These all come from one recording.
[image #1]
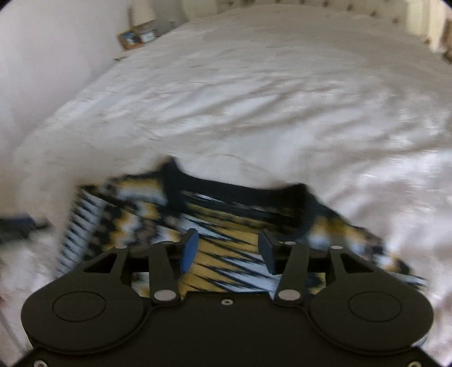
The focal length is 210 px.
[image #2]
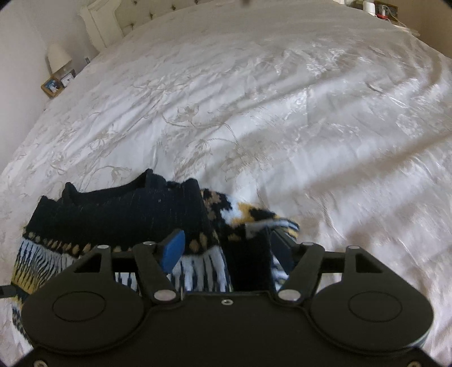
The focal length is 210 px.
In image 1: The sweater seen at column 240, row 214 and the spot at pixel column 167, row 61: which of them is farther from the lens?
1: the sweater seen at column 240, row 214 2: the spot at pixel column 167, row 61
2
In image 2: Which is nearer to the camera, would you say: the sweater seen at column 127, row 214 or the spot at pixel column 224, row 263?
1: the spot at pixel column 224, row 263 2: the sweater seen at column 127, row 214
1
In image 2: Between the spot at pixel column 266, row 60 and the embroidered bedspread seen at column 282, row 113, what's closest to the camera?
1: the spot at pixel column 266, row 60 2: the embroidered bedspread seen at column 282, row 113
2
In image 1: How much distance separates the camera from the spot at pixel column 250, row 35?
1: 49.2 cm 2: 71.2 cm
2
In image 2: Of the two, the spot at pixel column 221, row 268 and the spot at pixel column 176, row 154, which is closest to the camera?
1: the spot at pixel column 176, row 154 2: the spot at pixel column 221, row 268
2
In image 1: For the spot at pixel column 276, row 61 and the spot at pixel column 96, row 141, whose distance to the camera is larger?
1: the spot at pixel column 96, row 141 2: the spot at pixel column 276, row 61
2
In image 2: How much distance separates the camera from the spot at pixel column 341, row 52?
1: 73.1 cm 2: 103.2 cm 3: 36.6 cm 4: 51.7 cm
3
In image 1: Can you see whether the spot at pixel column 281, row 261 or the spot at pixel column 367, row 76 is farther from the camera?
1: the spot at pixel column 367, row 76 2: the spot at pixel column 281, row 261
1
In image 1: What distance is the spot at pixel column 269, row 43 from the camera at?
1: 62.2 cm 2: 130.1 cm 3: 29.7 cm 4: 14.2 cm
1
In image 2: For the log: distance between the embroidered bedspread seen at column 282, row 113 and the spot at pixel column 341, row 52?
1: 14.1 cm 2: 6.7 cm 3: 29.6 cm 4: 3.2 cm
3
